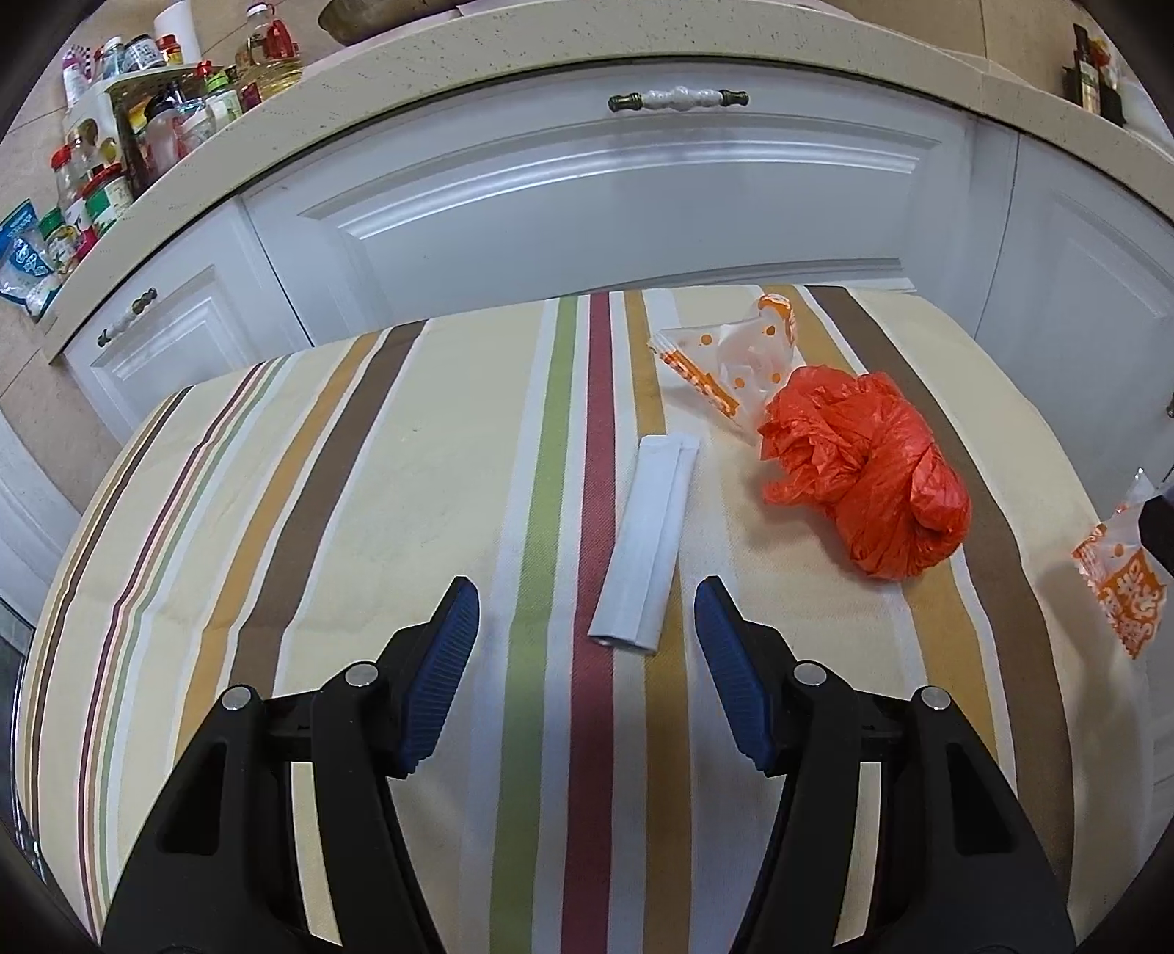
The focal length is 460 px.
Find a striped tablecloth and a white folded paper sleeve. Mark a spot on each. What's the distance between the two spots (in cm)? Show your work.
Striped tablecloth: at (353, 478), depth ≈ 19.8 cm
White folded paper sleeve: at (646, 536), depth ≈ 14.6 cm
Offset across the image ≈ 13.4 cm
Depth offset = 19.8 - 14.6 = 5.2 cm
Total distance = √(offset across the image² + depth offset²) = √(13.4² + 5.2²) = 14.4 cm
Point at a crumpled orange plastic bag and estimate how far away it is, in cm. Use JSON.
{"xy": [866, 470], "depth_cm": 11.4}
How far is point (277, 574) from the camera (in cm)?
16.6
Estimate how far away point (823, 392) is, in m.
0.138
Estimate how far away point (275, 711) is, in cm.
6.4
